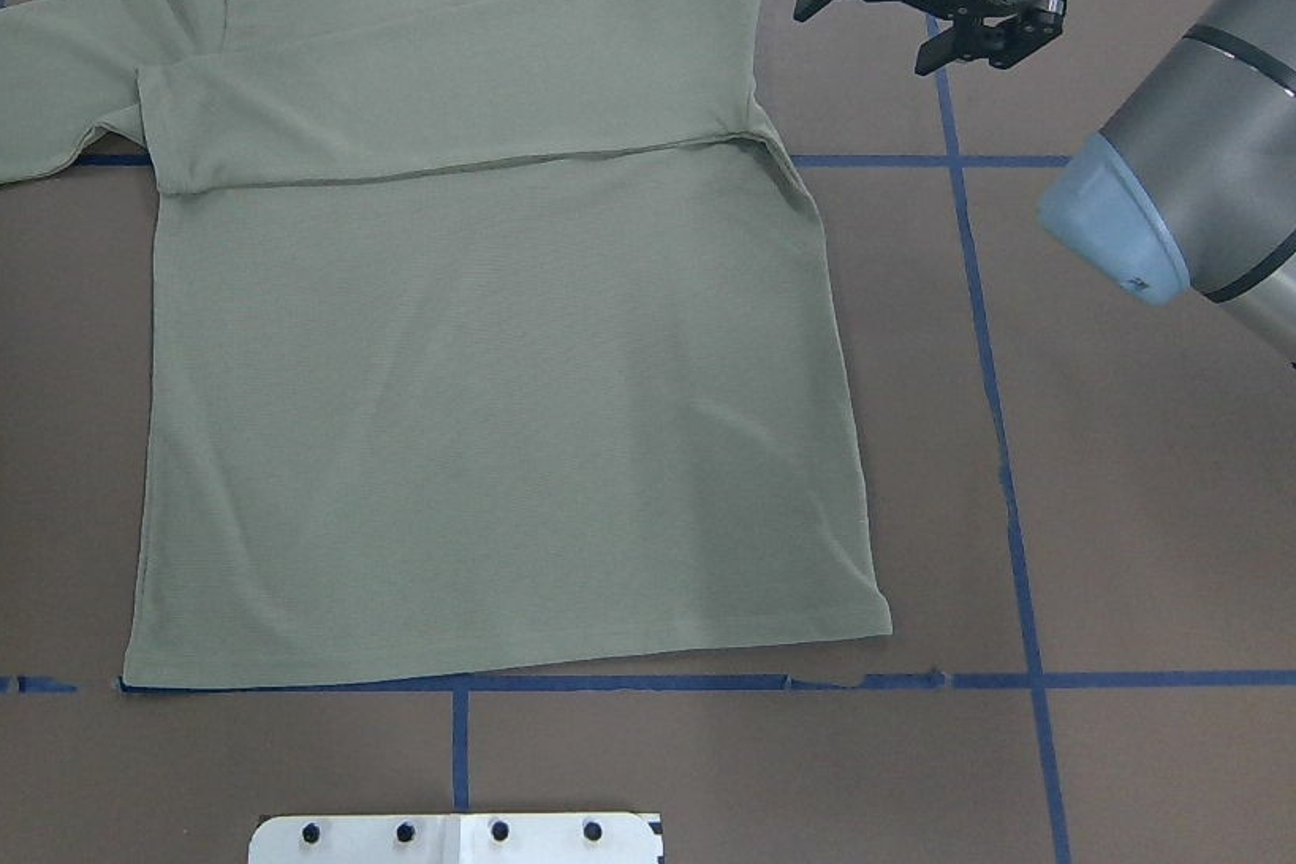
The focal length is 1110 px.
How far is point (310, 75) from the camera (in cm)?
92.3
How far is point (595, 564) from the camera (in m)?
0.783
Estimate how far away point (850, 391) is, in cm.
82.9
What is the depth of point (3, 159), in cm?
89.2
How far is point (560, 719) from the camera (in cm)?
74.8
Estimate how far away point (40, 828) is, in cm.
71.9
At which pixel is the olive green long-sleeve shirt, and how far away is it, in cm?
(485, 331), 85.0 cm
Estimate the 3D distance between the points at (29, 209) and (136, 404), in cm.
19.0
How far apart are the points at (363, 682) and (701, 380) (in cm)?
32.6
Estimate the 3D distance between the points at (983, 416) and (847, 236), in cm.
17.1
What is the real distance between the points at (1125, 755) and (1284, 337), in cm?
39.4
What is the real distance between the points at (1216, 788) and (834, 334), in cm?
38.7
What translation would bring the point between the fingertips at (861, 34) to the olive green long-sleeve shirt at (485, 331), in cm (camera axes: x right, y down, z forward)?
-24.6, 19.8, 13.0
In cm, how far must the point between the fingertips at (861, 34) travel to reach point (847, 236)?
20.8
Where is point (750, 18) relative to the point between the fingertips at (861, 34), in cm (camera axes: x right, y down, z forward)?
-2.2, -6.3, 21.4
